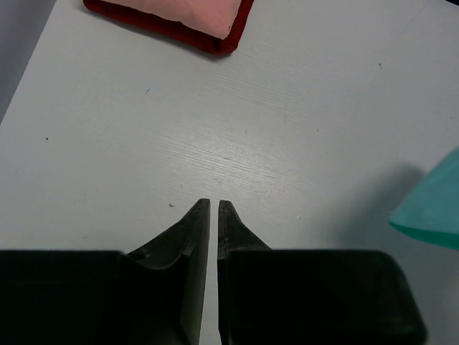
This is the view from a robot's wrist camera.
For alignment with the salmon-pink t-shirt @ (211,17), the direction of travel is left.
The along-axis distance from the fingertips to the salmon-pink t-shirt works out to thirty centimetres.
